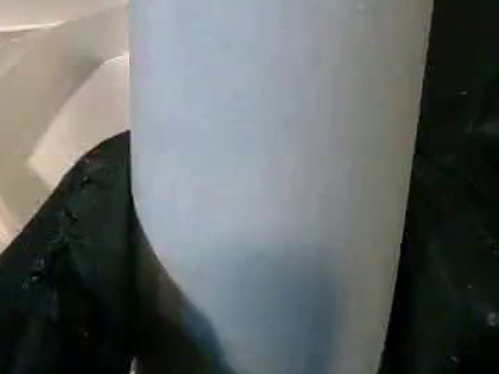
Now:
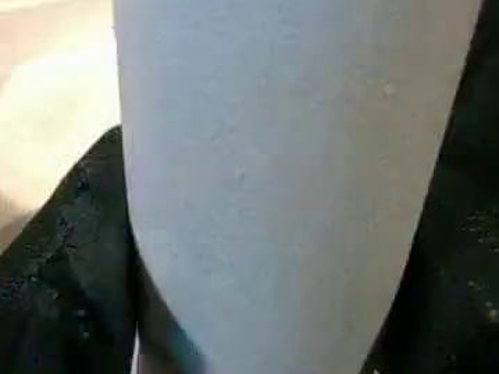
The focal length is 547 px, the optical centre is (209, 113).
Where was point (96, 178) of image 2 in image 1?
on the gripper
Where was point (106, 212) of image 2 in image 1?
on the gripper
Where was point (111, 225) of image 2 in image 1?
on the gripper
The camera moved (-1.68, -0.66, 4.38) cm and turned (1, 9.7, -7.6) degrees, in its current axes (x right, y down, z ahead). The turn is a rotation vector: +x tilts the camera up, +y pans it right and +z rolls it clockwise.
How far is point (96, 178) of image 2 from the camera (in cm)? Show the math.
Same point in image 1: it moves with the camera, so can't triangulate
Depth: about 7.5 cm
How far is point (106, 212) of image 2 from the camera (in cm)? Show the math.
Same point in image 1: it moves with the camera, so can't triangulate
Depth: about 7.0 cm
